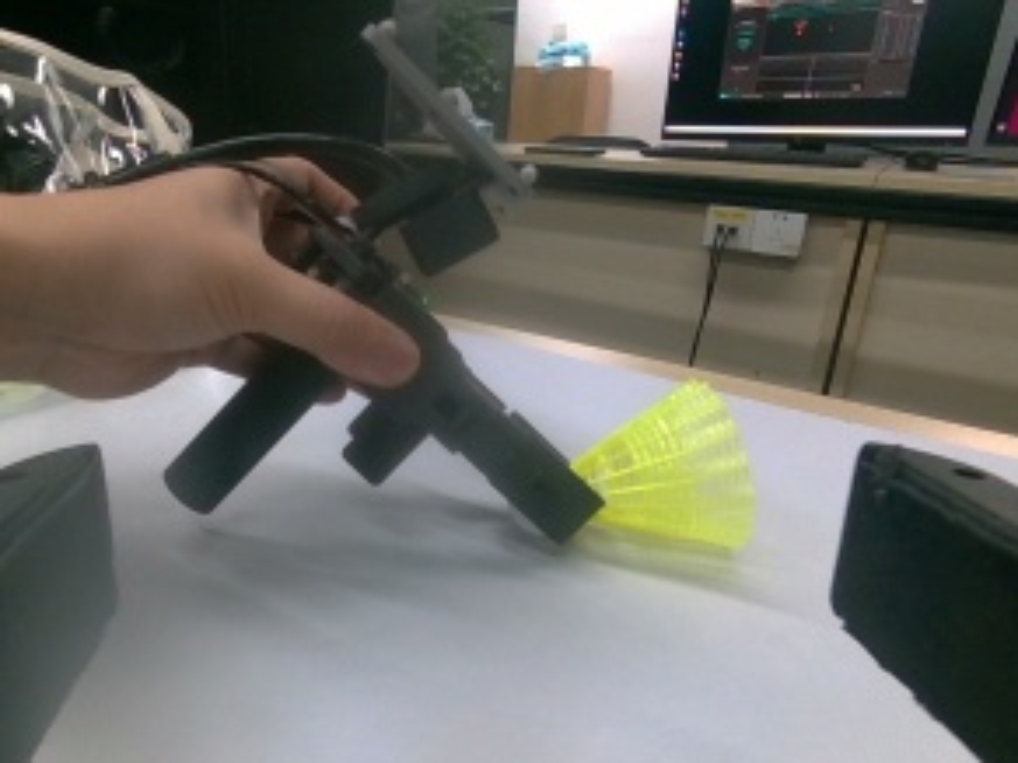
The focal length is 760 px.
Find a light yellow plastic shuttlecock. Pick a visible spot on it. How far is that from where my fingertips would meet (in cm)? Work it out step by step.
Where the fingertips would meet: pixel (464, 477), depth ≈ 11.2 cm
Light yellow plastic shuttlecock: pixel (666, 467), depth ≈ 26.7 cm
Forward = object depth - fingertip depth = 26.7 - 11.2 = 15.5 cm
Right of the fingertips ≈ 8.4 cm
Down from the fingertips ≈ 0.8 cm
Total distance = √(forward² + right² + down²) = √(15.5² + 8.4² + 0.8²) = 17.6 cm
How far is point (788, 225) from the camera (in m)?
1.301
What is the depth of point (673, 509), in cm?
26.9
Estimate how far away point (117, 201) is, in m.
0.217
